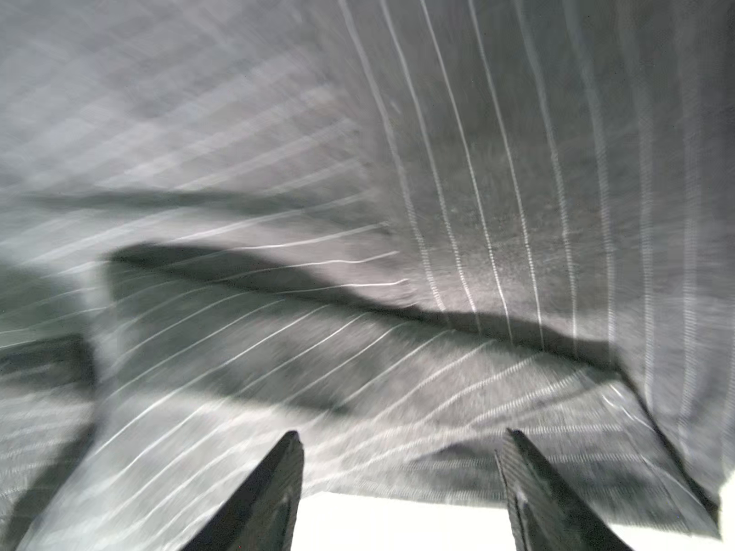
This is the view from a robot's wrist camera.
Is the surface at [483, 200] in excess of 0.2 meters from the lens?
no

Give me the range from the camera to the surface at [292, 91]. I need it in metres.
roughly 0.116 meters

the surface at [590, 211] further than 0.08 meters from cam
yes

How far away from the viewer does the surface at [381, 344] sit, in metres?
roughly 0.143 meters

